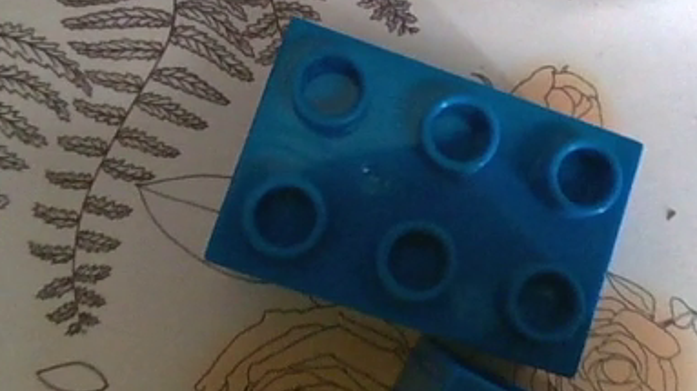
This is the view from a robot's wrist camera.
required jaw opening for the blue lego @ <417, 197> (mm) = 30
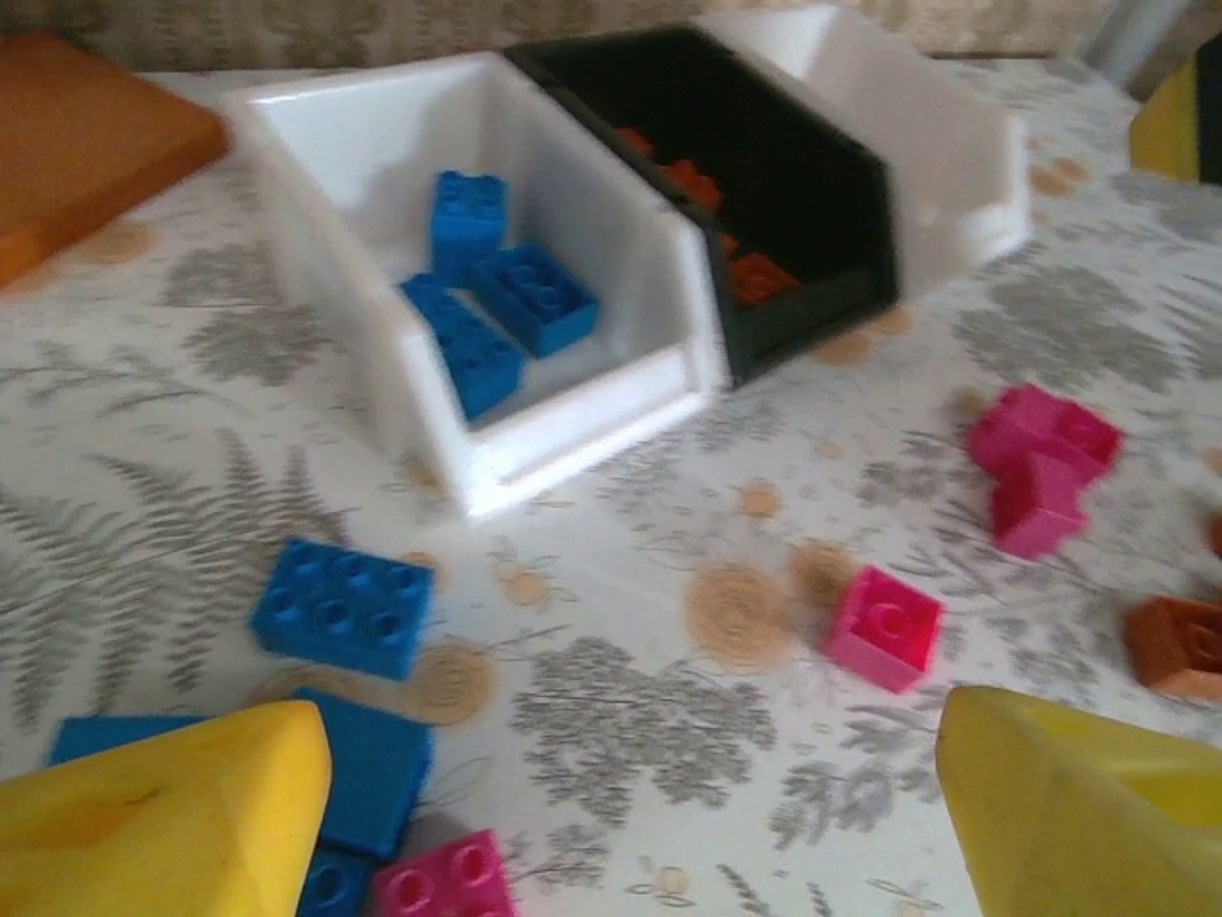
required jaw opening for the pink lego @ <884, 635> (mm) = 34
